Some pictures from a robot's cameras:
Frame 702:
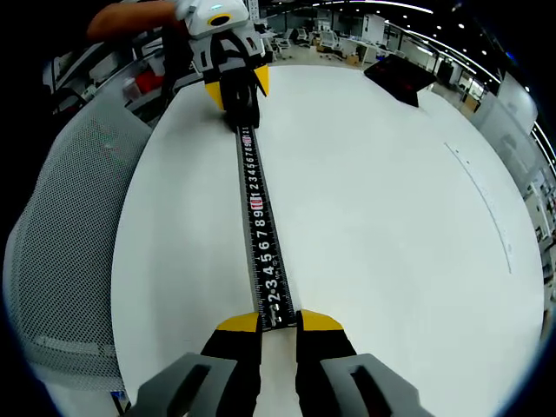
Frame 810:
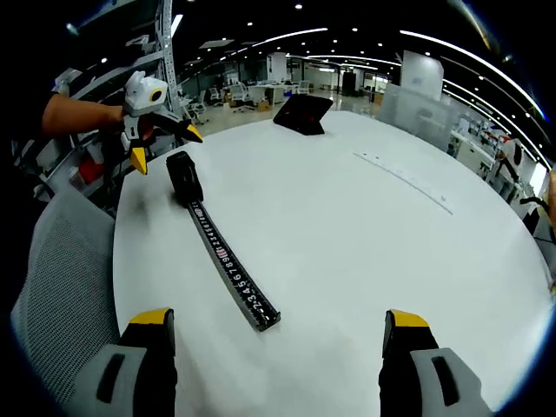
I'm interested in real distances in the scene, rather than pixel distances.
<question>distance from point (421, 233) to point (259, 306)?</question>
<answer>0.256 m</answer>
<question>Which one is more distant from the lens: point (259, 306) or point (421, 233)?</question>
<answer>point (421, 233)</answer>
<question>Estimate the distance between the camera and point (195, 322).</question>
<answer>0.157 m</answer>
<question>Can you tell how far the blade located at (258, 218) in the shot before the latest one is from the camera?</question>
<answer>0.154 m</answer>
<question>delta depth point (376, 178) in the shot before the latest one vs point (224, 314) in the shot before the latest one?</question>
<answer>0.057 m</answer>
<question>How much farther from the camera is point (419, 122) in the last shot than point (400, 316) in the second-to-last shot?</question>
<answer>0.600 m</answer>
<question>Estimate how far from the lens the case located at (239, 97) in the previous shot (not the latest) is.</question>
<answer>0.197 m</answer>
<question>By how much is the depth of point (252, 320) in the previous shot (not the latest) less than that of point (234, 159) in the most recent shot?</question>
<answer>0.318 m</answer>
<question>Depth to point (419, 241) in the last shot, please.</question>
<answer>0.215 m</answer>
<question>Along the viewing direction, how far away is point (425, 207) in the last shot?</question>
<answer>0.265 m</answer>
